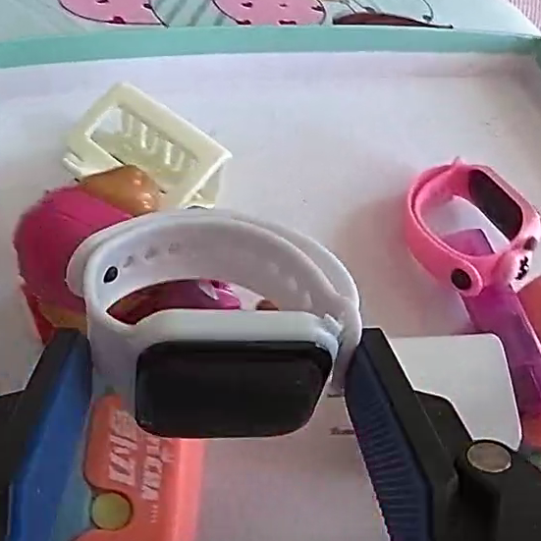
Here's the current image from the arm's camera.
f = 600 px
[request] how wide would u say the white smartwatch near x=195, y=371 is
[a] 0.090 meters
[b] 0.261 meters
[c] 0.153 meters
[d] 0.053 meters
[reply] [d]
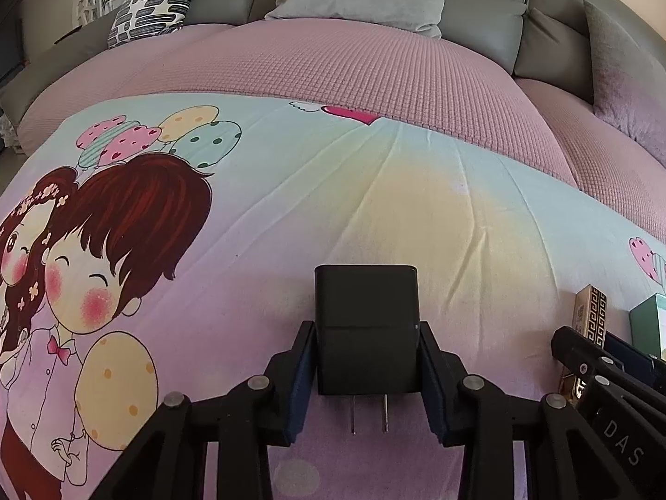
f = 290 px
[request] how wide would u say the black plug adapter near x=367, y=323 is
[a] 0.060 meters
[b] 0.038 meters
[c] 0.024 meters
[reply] [b]
